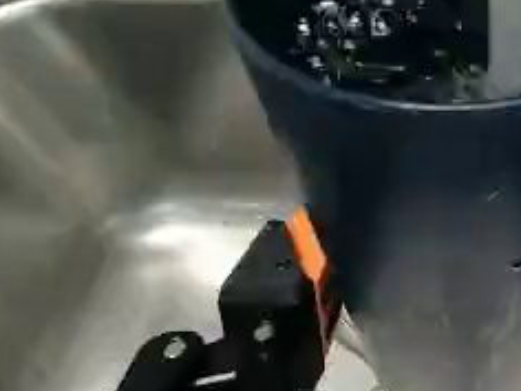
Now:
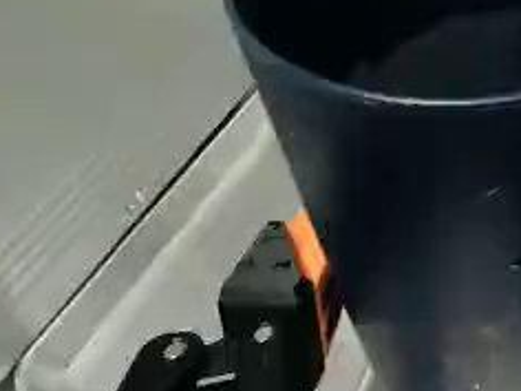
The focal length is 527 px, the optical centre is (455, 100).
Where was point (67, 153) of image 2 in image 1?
out of view
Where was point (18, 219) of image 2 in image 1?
out of view
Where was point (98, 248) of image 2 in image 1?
out of view
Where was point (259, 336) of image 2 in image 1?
on the gripper
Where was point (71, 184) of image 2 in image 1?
out of view
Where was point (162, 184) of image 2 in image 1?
out of view
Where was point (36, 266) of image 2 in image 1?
out of view
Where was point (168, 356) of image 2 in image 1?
on the gripper
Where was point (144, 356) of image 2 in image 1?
on the gripper
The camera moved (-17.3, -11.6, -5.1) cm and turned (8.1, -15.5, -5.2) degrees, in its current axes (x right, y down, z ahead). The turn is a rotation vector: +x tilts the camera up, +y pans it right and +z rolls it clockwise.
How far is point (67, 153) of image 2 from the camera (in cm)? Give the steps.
Match in image 1: out of view, so can't triangulate
Depth: about 35.7 cm
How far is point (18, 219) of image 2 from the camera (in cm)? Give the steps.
Match in image 1: out of view, so can't triangulate
Depth: about 32.9 cm
